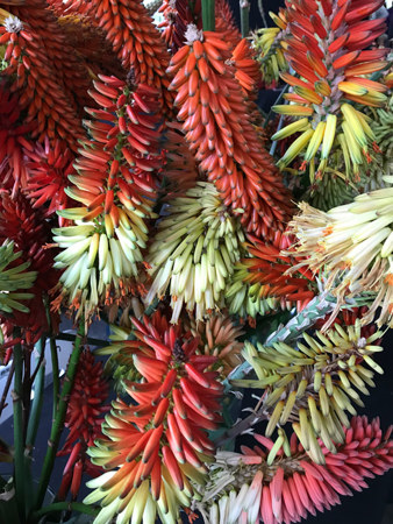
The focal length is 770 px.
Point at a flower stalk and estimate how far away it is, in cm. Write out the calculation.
Pixel: (61, 413)
Edges: (37, 507), (81, 316)
Size in pixels = √((81 − 37)² + (507 − 316)²) = 196 px
Actual size ≈ 14.0 cm
Distance from the camera = focal length × actual size / size in pixels = 770 × 14.0 / 196 = 55.0 cm
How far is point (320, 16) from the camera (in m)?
0.455
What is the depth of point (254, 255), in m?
0.539
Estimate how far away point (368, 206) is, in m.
0.392
